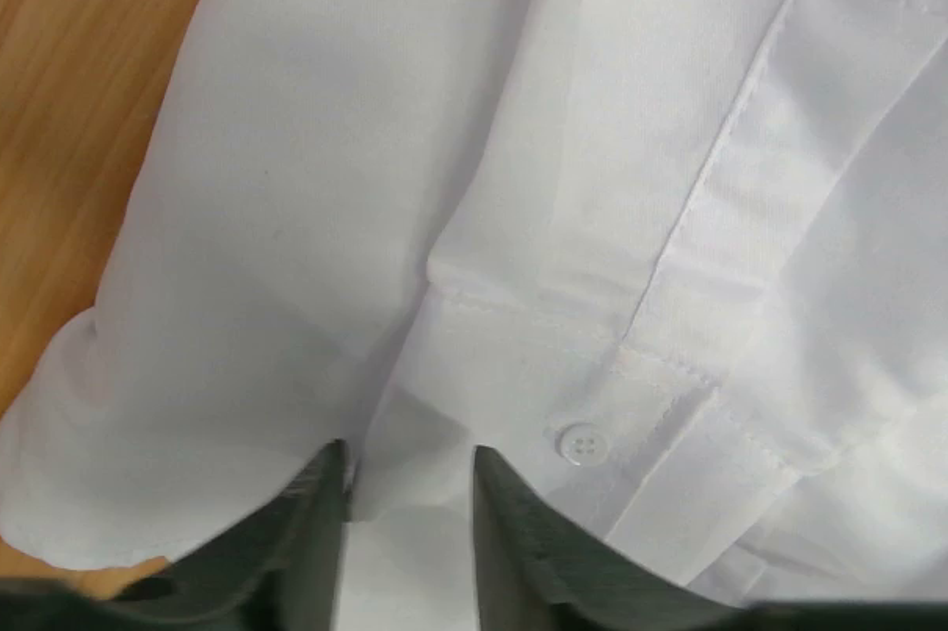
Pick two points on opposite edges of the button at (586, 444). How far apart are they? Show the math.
Physical size ≈ 1.1 cm
Endpoints: (557, 444), (607, 444)
Size in the image = 607 − 557 = 50 px
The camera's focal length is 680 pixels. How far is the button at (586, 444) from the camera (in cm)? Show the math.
Distance = focal length × physical size ÷ size in the image = 680 × 1.1 ÷ 50 = 15.0 cm
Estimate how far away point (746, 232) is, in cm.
13.7
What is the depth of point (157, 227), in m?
0.133
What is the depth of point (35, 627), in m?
0.033
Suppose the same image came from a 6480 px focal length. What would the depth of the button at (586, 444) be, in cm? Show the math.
Distance = focal length × physical size ÷ size in the image = 6480 × 1.1 ÷ 50 = 142.6 cm
